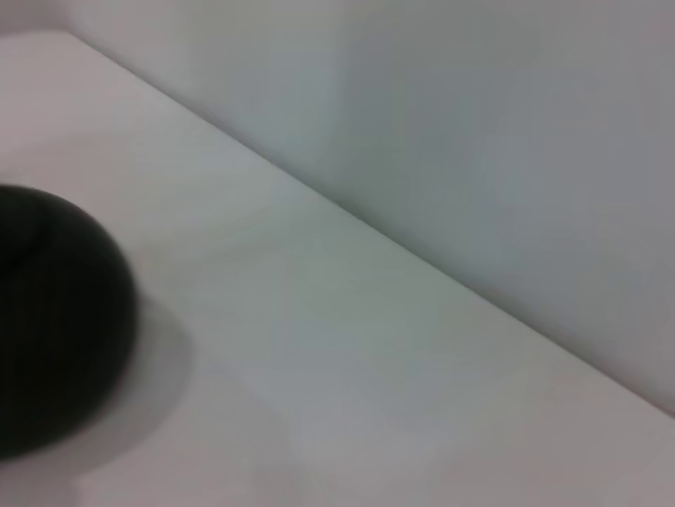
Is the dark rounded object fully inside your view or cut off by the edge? Cut off at the left edge
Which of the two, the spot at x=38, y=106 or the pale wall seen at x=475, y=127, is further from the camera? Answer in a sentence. Measured from the camera, the farther of the spot at x=38, y=106 and the pale wall seen at x=475, y=127 is the spot at x=38, y=106.
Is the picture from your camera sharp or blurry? Somewhat blurry
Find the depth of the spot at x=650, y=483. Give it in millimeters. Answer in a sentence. From where the picture was taken, the spot at x=650, y=483 is about 280 mm away.
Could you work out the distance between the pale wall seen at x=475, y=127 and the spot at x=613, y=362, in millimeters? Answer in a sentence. Taking depth into account, the pale wall seen at x=475, y=127 and the spot at x=613, y=362 are 144 mm apart.
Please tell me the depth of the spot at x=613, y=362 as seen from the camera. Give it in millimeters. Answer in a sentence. The spot at x=613, y=362 appears at a camera distance of 339 mm.
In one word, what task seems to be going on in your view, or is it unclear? Unclear
